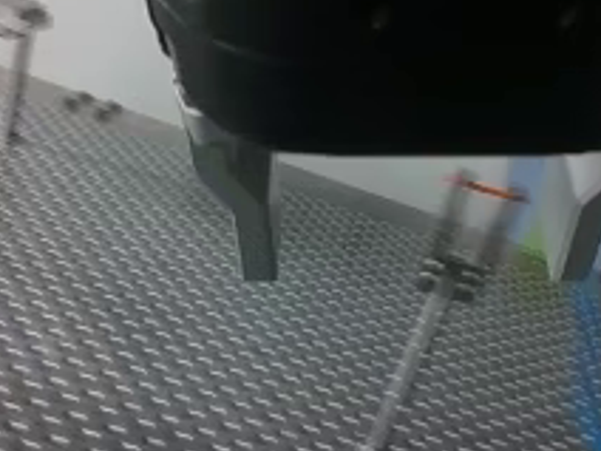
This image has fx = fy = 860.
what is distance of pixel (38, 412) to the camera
That's 421mm.
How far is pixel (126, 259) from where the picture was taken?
Its depth is about 578mm.
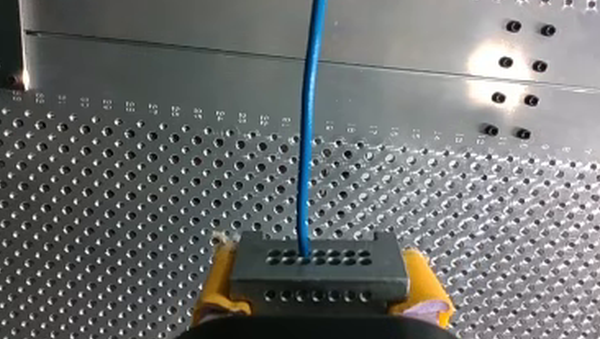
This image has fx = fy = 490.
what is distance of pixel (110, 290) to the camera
That's 501mm.
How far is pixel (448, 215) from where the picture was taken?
Its depth is about 472mm.
